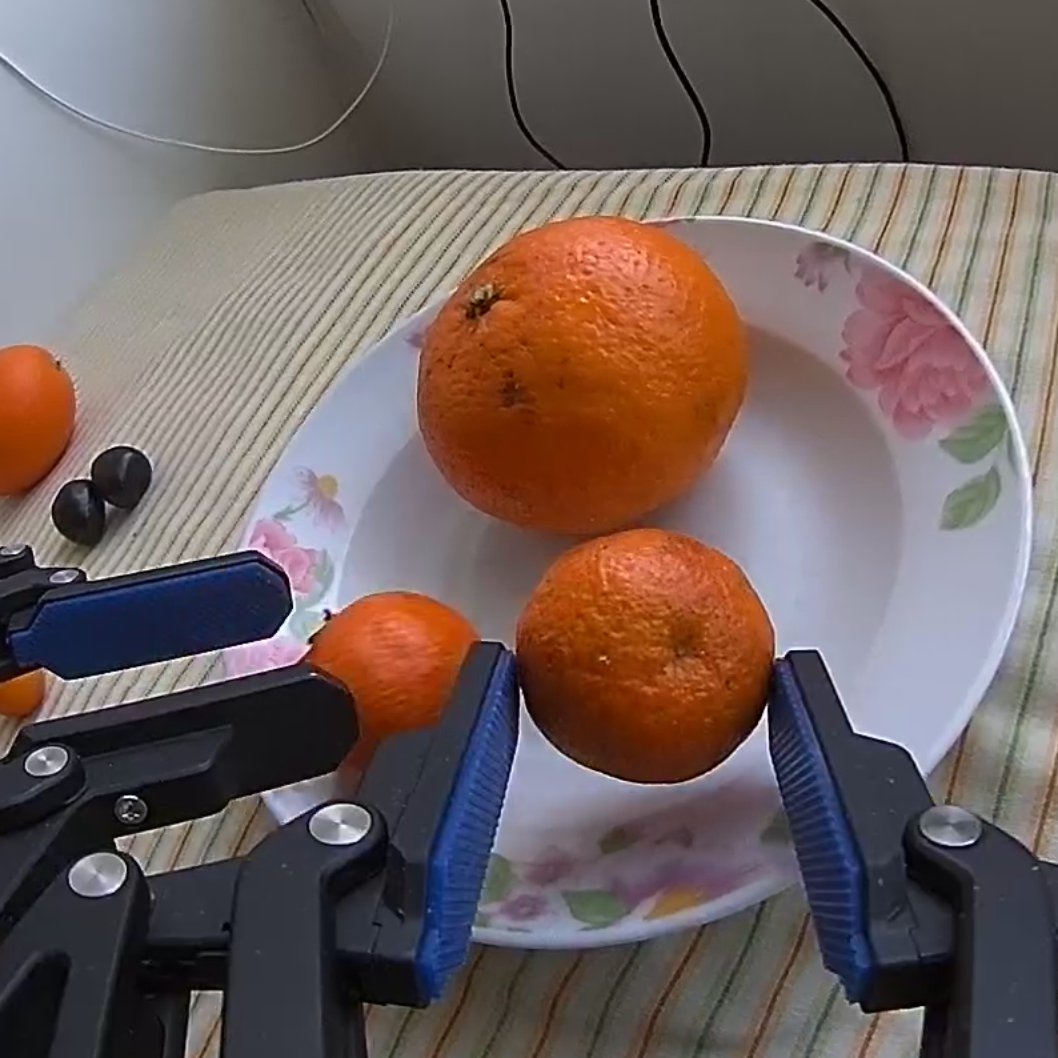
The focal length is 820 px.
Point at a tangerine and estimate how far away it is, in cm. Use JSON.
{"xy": [645, 654], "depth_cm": 11.0}
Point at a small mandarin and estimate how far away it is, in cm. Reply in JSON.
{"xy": [399, 654], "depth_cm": 13.5}
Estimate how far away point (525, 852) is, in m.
0.134
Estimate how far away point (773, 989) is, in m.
0.122
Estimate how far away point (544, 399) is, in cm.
15.5
